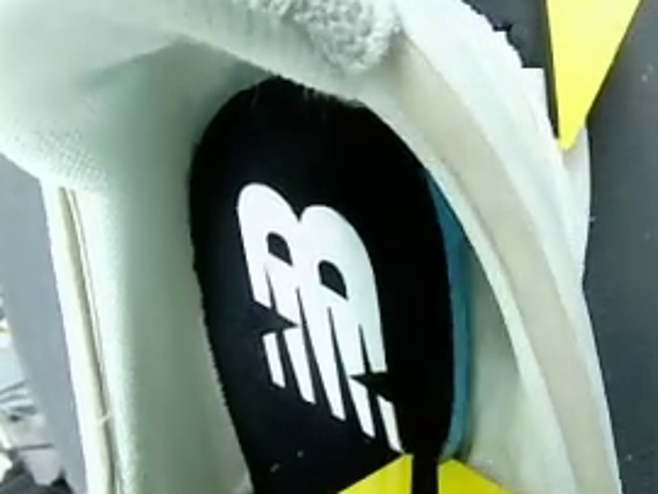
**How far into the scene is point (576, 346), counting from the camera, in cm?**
5.6 cm

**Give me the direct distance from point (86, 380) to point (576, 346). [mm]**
76 mm

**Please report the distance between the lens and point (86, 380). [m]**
0.079 m

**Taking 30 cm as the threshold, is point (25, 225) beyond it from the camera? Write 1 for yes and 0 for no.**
0

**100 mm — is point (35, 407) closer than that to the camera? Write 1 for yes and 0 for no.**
0

